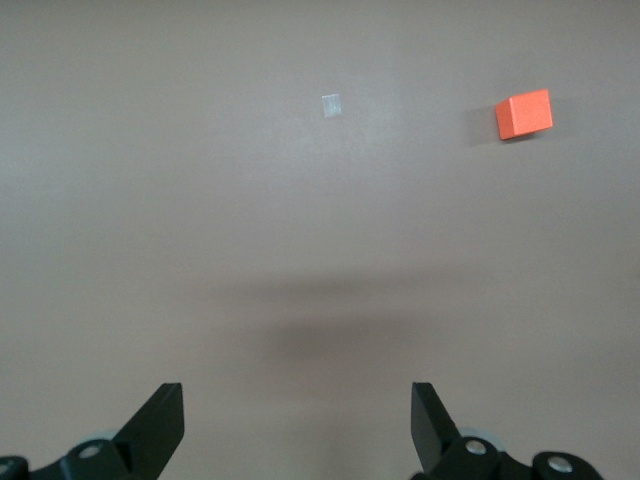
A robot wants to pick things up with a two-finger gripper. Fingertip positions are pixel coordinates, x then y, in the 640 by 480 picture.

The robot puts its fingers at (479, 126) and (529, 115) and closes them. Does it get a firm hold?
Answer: No

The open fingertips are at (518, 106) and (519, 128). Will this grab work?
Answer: No

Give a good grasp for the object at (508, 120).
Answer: [[518, 148], [519, 85]]

